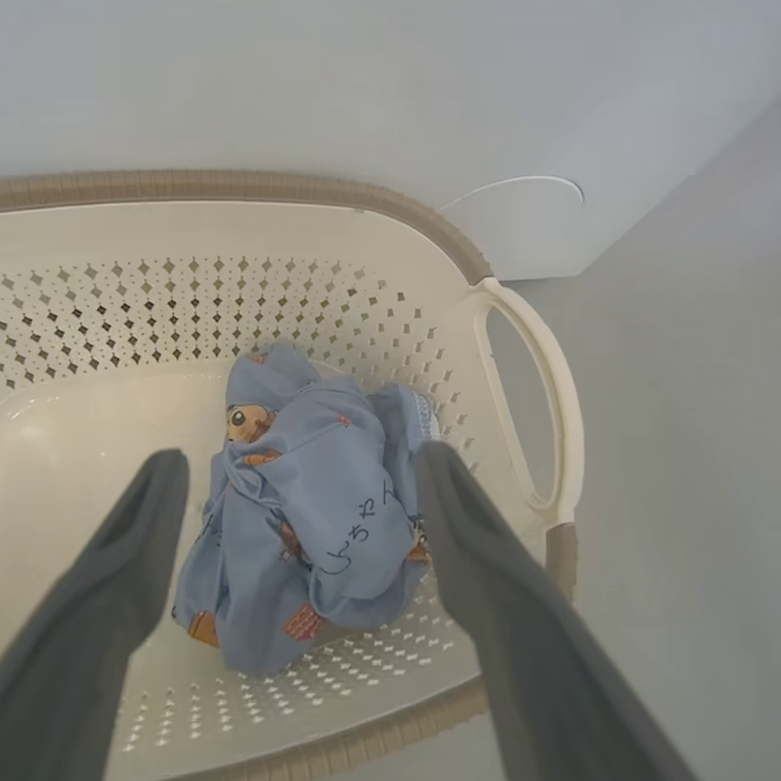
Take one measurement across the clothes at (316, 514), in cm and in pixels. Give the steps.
Actual size ≈ 14.6 cm
Endpoints: (277, 670), (351, 378)
Size in pixels = √((351 − 277)² + (670 − 378)²) = 301 px
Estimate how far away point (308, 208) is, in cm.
28.8
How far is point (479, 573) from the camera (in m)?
0.076
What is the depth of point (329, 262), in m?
0.312
